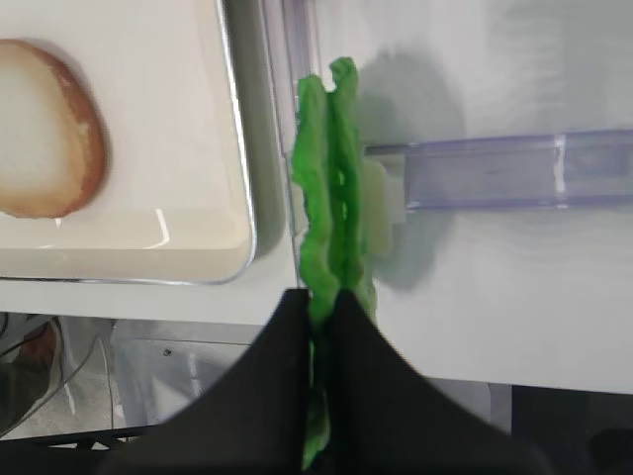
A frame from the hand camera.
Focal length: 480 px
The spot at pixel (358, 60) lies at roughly 22.5 centimetres from the camera.
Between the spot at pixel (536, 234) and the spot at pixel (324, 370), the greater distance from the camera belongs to the spot at pixel (536, 234).
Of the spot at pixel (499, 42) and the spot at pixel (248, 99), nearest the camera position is the spot at pixel (499, 42).
